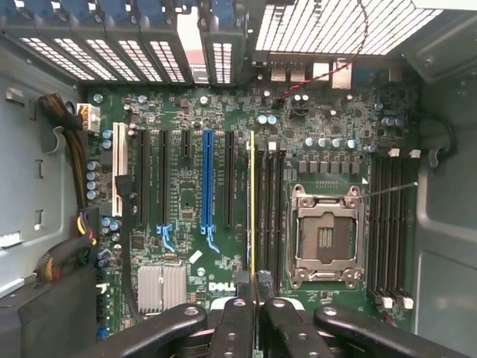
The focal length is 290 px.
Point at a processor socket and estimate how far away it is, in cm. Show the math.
Location: (325, 227)
Edges: (324, 280), (325, 196)
Size in pixels = √((325 - 324)² + (280 - 196)²) = 84 px
Actual size ≈ 8.2 cm
Depth = focal length × actual size / size in pixels = 290 × 8.2 / 84 = 28.3 cm
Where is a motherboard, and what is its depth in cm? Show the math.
Location: (261, 201)
Edges: (99, 206), (414, 202)
Size in pixels = √((414 - 99)² + (206 - 202)²) = 315 px
Actual size ≈ 30.8 cm
Depth = focal length × actual size / size in pixels = 290 × 30.8 / 315 = 28.4 cm
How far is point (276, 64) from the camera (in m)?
0.27
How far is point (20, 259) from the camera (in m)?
0.20
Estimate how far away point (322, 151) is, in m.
0.29
